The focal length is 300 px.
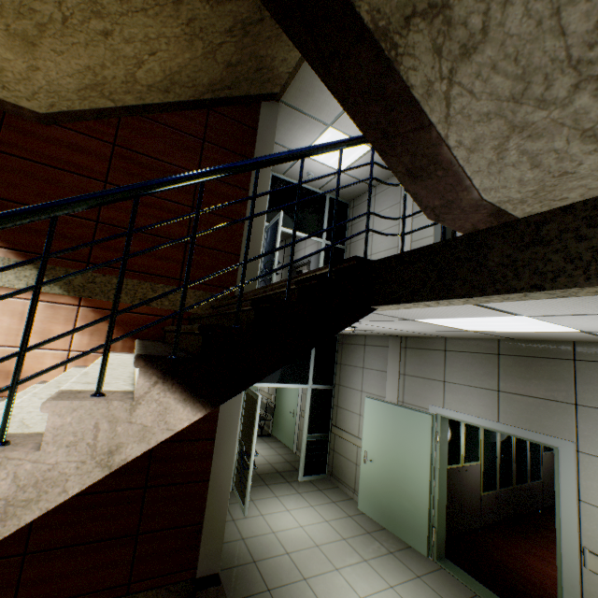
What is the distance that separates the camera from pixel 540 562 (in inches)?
183

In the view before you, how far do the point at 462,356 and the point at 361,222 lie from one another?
403 cm

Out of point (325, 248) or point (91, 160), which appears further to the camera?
point (91, 160)

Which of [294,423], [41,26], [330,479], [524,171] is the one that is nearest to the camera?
[524,171]

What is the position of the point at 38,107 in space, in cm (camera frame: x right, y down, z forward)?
(-269, -198, 309)

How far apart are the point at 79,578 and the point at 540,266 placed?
16.1 ft

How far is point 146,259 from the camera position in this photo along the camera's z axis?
12.2ft

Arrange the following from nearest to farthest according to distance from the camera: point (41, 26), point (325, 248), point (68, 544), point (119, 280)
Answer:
point (119, 280), point (325, 248), point (41, 26), point (68, 544)

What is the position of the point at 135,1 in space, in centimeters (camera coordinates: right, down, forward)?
(-135, -246, 247)

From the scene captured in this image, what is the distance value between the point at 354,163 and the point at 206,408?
6168 millimetres

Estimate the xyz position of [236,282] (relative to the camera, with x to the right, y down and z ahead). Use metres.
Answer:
(-0.88, -0.23, 4.22)

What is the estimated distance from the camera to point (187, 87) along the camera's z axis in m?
3.68

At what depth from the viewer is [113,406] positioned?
1.19 meters

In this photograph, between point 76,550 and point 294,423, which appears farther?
point 294,423

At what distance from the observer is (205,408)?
135 cm

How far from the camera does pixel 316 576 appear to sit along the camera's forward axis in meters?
3.87

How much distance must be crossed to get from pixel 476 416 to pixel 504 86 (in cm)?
454

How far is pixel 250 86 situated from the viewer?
13.7 ft

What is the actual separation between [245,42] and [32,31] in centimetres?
196

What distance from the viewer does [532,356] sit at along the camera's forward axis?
3.76m

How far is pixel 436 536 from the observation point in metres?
4.45

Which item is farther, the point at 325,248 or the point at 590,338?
the point at 590,338

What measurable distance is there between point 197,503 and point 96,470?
10.8 feet
